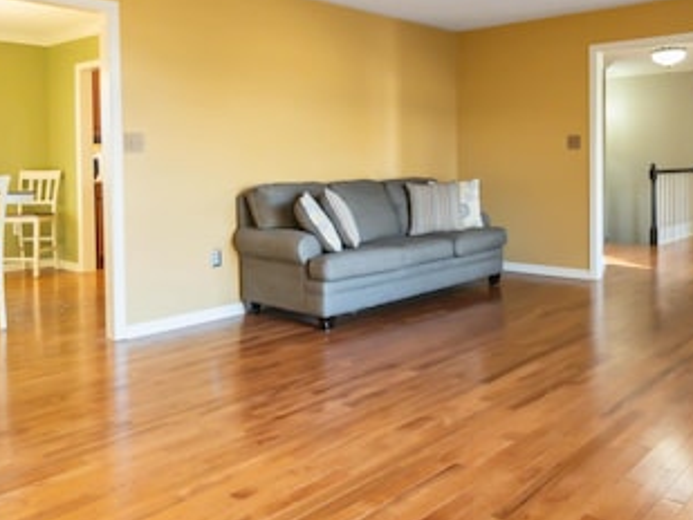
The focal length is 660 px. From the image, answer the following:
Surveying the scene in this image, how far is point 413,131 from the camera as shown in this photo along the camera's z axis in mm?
6311

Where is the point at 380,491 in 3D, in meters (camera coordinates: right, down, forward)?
(0.13, 0.76, 2.28)

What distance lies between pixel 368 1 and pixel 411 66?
101cm

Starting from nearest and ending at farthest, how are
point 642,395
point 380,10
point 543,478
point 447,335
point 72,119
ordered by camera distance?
point 543,478
point 642,395
point 447,335
point 380,10
point 72,119

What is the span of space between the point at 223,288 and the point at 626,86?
270 inches

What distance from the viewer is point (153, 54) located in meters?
4.42

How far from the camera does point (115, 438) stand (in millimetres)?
2879

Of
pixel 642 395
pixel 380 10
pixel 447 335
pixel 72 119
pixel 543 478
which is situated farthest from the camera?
pixel 72 119

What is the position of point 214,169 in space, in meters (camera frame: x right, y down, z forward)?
(-0.92, -0.67, 4.84)

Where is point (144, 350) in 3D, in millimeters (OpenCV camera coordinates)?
(-1158, 512, 4177)

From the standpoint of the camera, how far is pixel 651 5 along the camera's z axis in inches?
200

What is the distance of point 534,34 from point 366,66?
5.50 feet

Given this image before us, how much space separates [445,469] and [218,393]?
4.40 feet

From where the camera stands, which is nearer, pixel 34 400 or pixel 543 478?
pixel 543 478

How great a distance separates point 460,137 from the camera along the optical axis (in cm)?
673

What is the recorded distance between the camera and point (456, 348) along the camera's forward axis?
153 inches

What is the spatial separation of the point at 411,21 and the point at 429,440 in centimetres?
455

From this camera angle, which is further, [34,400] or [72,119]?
[72,119]

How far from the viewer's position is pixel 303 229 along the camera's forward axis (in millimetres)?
4685

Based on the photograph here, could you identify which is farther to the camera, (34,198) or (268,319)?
(34,198)

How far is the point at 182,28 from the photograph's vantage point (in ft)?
14.9

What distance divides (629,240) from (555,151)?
3099 mm

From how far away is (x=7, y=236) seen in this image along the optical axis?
24.7 feet
